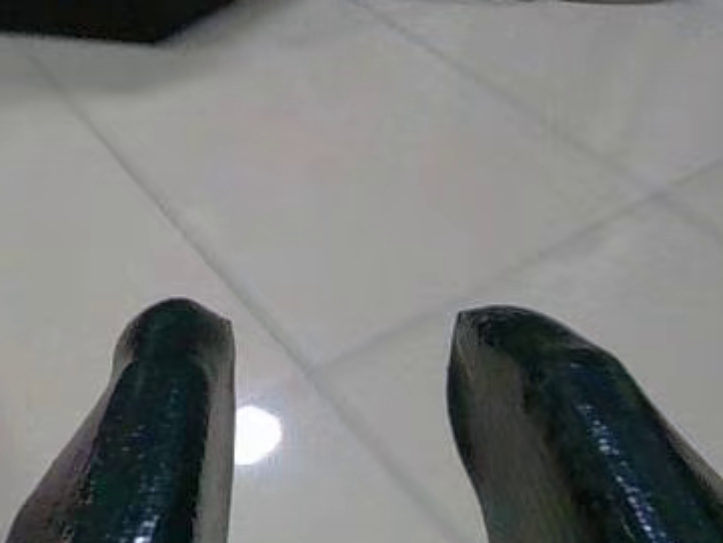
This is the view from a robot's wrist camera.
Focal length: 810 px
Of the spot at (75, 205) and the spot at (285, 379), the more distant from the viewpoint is the spot at (75, 205).
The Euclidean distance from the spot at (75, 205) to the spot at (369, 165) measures 35 cm.
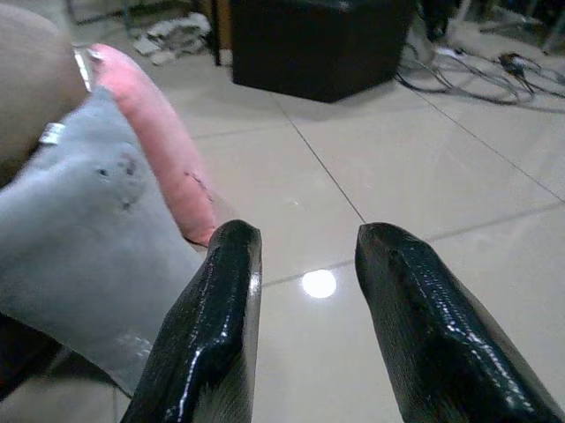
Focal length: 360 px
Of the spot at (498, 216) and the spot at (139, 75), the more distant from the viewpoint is the spot at (498, 216).
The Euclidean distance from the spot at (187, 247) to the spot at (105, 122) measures 20 cm.
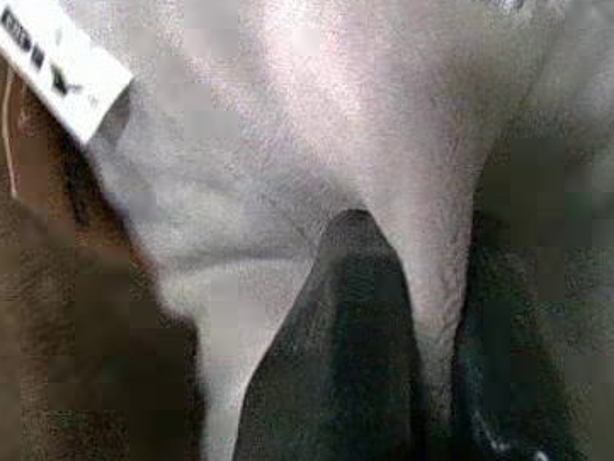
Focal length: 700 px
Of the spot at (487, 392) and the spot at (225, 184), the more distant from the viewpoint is the spot at (225, 184).
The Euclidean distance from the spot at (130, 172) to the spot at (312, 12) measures 4 cm.
